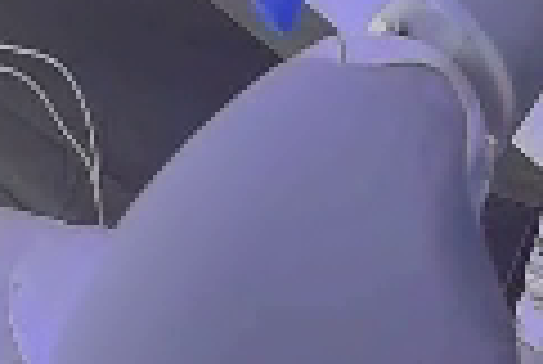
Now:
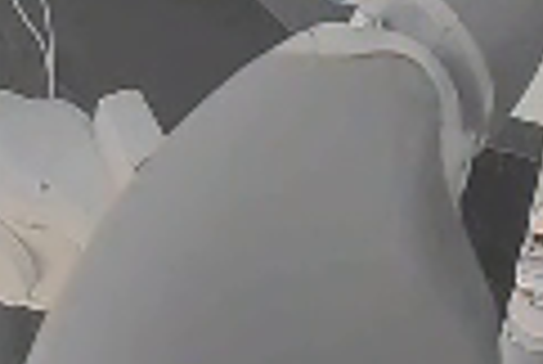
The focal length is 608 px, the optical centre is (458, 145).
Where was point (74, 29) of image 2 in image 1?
[134, 136]
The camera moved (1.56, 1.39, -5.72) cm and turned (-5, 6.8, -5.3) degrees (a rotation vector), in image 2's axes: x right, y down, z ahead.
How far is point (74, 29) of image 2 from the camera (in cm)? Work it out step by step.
Match in image 1: (134, 136)
Lens distortion: too large to triangulate
Estimated depth ≈ 101.9 cm
